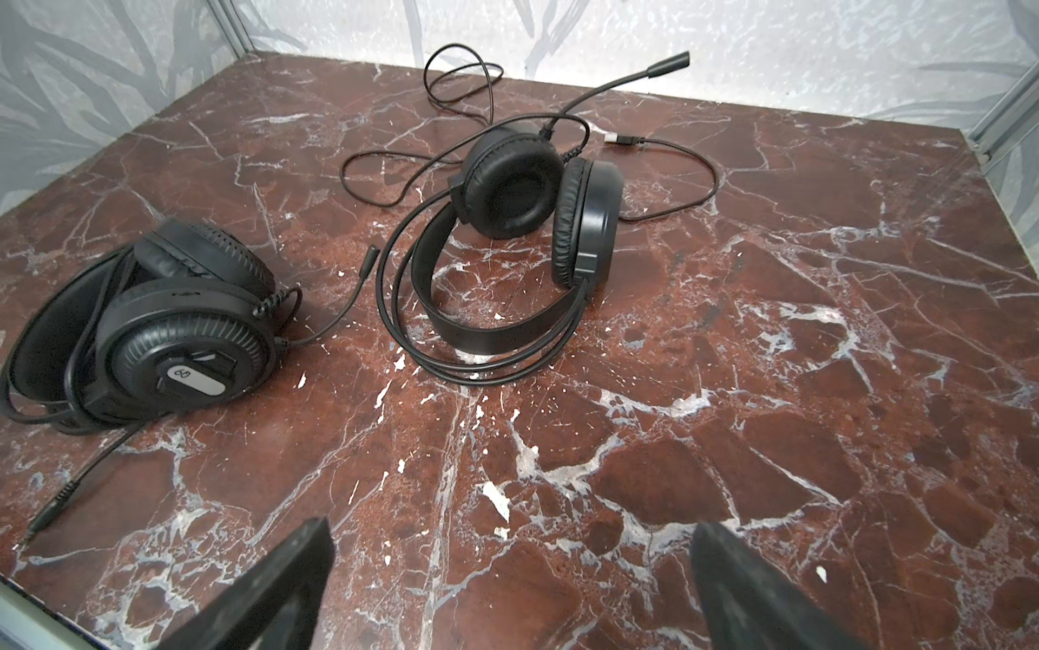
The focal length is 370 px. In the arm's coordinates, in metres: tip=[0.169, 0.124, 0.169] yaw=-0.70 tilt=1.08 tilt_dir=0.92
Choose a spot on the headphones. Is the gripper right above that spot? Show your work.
Headphones: pixel (153, 339)
Where the gripper would land: (527, 575)
Gap right in the picture ≈ -0.230 m
Gap up in the picture ≈ 0.118 m
Picture right, in the arm's axes = (cos(yaw), sin(yaw)) = (cos(-0.70), sin(-0.70)) = (0.765, -0.644)
Picture up, in the arm's axes = (-sin(yaw), cos(yaw)) = (0.644, 0.765)
Move = gap right * picture right + gap up * picture up = -0.230 * (0.765, -0.644) + 0.118 * (0.644, 0.765) = (-0.100, 0.238) m
New position = tip + move = (0.169, 0.124) + (-0.100, 0.238) = (0.069, 0.362) m
Length of the move = sqrt((-0.100)^2 + 0.238^2) = 0.258 m
Lined up (within 0.02 m)? 0.258 >= 0.02, so no
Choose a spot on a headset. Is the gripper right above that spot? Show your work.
Headset: pixel (517, 181)
Where the gripper would land: (527, 575)
Gap right in the picture ≈ 0.006 m (measured parallel to the ground, though from here the point appears left of the landing spot)
Gap up in the picture ≈ 0.280 m
Picture right, in the arm's axes = (cos(yaw), sin(yaw)) = (cos(-0.70), sin(-0.70)) = (0.765, -0.644)
Picture up, in the arm's axes = (-sin(yaw), cos(yaw)) = (0.644, 0.765)
Move = gap right * picture right + gap up * picture up = 0.006 * (0.765, -0.644) + 0.280 * (0.644, 0.765) = (0.185, 0.210) m
New position = tip + move = (0.169, 0.124) + (0.185, 0.210) = (0.354, 0.334) m
Length of the move = sqrt(0.185^2 + 0.210^2) = 0.280 m
Lined up (within 0.02 m)? 0.280 >= 0.02, so no
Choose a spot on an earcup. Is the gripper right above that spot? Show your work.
Earcup: pixel (575, 174)
Where the gripper would land: (527, 575)
Gap right in the picture ≈ 0.052 m
Gap up in the picture ≈ 0.237 m
Picture right, in the arm's axes = (cos(yaw), sin(yaw)) = (cos(-0.70), sin(-0.70)) = (0.765, -0.644)
Picture up, in the arm's axes = (-sin(yaw), cos(yaw)) = (0.644, 0.765)
Move = gap right * picture right + gap up * picture up = 0.052 * (0.765, -0.644) + 0.237 * (0.644, 0.765) = (0.192, 0.148) m
New position = tip + move = (0.169, 0.124) + (0.192, 0.148) = (0.361, 0.272) m
Length of the move = sqrt(0.192^2 + 0.148^2) = 0.242 m
Lined up (within 0.02 m)? 0.242 >= 0.02, so no
